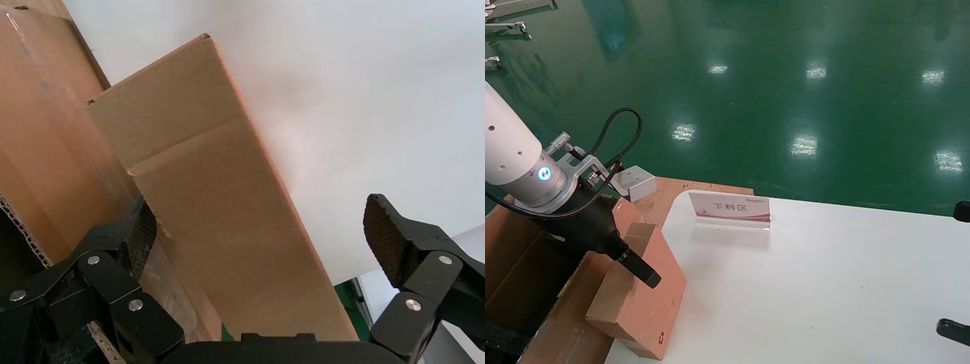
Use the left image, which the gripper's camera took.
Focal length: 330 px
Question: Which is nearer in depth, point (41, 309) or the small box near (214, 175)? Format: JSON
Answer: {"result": "point (41, 309)"}

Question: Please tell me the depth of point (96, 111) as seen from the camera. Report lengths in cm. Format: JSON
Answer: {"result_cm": 12.0}

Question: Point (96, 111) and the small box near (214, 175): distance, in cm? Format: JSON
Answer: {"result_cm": 5.0}

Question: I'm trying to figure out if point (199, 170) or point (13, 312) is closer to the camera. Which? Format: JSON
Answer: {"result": "point (13, 312)"}

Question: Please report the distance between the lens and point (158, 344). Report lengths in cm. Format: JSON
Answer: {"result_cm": 7.4}

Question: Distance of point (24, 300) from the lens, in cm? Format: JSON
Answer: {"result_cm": 8.8}

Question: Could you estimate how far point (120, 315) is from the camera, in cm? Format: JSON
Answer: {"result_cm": 8.3}

